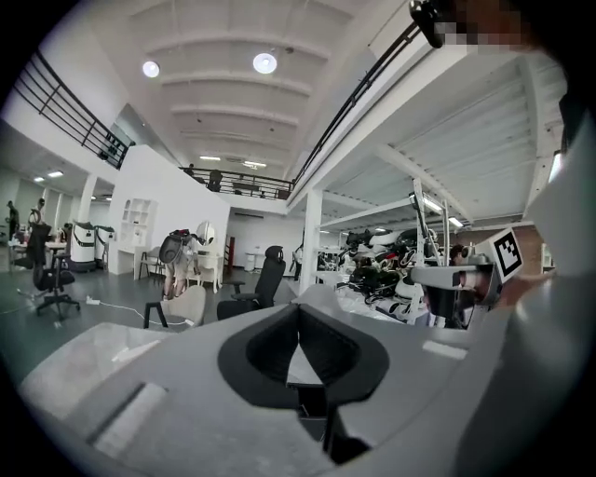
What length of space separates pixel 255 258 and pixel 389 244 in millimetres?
5094

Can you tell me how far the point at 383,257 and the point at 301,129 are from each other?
19.159 ft

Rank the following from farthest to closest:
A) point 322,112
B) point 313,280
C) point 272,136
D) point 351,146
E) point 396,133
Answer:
1. point 272,136
2. point 322,112
3. point 313,280
4. point 351,146
5. point 396,133

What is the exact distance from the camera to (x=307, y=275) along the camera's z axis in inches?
107.33

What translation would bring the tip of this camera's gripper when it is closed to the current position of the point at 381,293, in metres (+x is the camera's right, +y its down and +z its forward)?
(0.807, 0.503, 1.083)

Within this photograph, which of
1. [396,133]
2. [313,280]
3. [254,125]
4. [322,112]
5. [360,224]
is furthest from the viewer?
[254,125]

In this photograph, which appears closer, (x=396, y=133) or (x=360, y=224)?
(x=396, y=133)

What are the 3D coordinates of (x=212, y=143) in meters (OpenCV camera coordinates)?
(-4.474, -4.876, 6.010)

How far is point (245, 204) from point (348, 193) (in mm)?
3466

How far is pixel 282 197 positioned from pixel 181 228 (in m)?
3.85

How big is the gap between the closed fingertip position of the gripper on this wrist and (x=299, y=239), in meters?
5.82

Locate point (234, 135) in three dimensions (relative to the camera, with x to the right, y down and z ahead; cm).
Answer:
(-304.4, -484.8, 561.1)

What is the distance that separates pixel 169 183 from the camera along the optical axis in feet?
9.16

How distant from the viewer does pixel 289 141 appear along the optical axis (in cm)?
609.8

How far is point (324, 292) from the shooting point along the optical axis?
137.7 centimetres

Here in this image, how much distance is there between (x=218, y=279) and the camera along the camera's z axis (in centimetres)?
297.0

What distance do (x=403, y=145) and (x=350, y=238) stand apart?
62.86 inches

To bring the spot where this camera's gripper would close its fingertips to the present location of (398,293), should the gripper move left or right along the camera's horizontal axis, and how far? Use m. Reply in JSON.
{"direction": "right", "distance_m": 0.833}

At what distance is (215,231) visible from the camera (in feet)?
10.50

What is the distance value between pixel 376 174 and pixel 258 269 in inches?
199.19

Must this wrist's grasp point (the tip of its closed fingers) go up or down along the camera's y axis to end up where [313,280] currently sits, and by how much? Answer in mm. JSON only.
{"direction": "down", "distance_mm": 862}

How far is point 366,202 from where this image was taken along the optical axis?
12.783 feet

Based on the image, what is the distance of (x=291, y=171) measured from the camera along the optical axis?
7.15m

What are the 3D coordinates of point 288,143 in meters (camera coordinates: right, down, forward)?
(-0.456, -4.609, 6.309)

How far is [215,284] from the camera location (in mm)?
2762

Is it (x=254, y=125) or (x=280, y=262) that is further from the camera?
(x=254, y=125)

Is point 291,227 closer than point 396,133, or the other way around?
point 396,133
